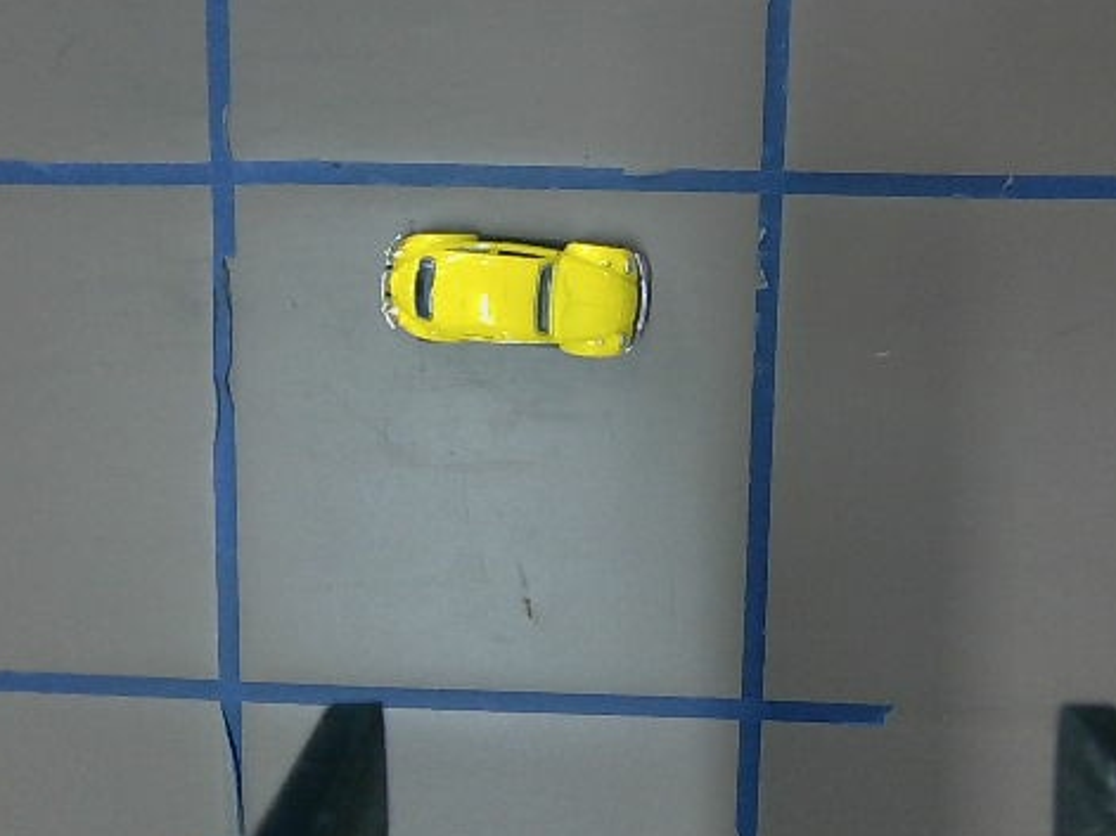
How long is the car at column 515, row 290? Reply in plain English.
About 114 millimeters, I think.

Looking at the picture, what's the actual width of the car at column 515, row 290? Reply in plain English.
It's about 45 millimeters across.

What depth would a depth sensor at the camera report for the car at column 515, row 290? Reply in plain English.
The depth is 447 millimeters.

